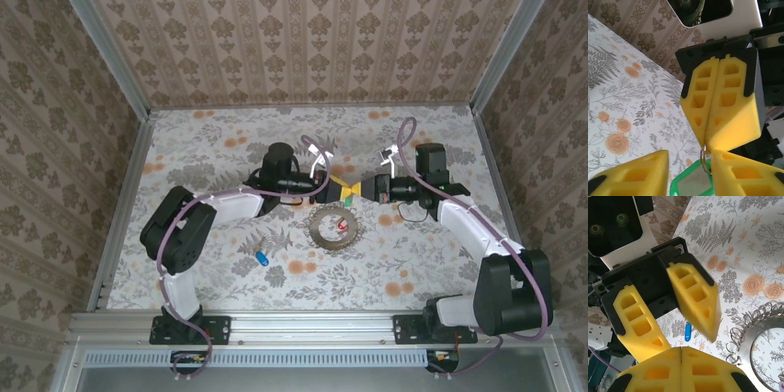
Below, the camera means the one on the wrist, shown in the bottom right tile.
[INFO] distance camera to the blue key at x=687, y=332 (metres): 0.401
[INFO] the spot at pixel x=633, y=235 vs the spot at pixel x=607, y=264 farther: spot at pixel x=607, y=264
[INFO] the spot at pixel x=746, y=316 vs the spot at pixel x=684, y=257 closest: spot at pixel x=684, y=257
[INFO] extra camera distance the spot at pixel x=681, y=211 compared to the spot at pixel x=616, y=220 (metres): 0.659
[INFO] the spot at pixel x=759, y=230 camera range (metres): 0.328
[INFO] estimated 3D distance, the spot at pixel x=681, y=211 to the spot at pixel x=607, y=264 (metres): 0.726
